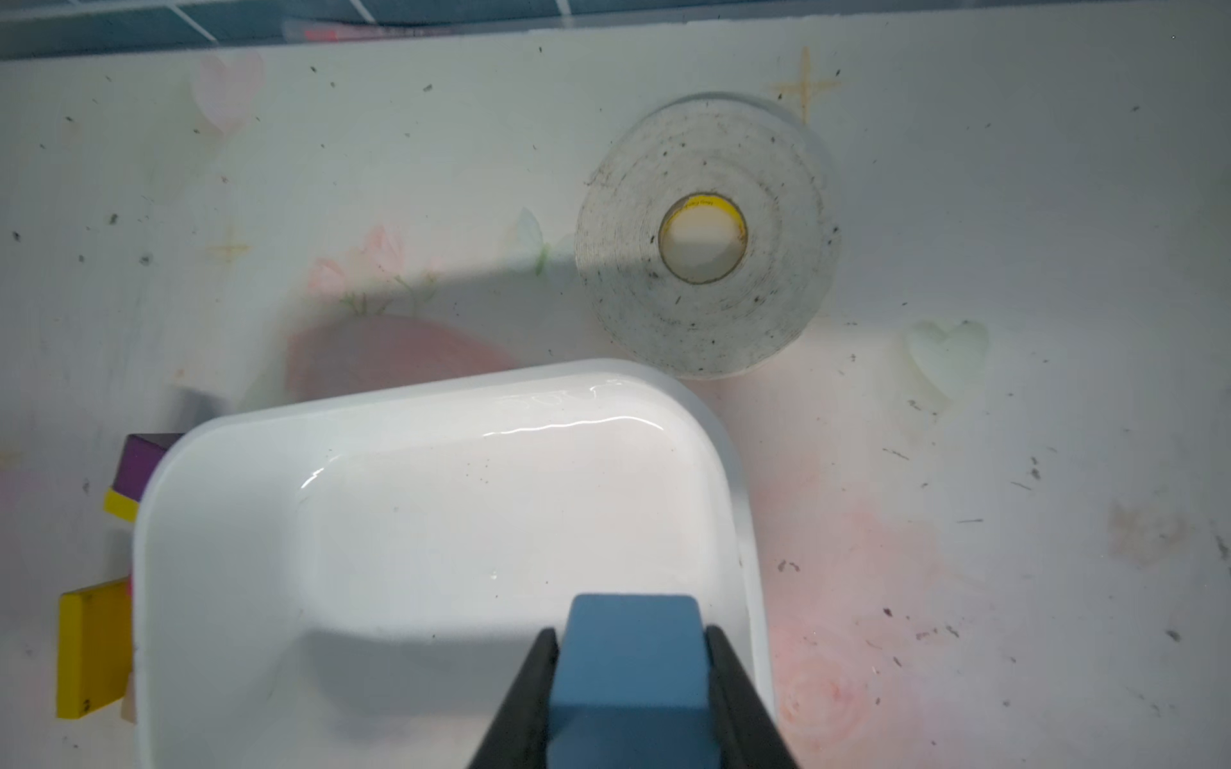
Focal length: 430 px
### If the tape roll is dragged toward the yellow block @ (117, 503), which side of the tape roll leads, right or left?
left

### If the yellow block @ (117, 503) were slid straight up to the top edge of the photo, would it still be in the right half?
no

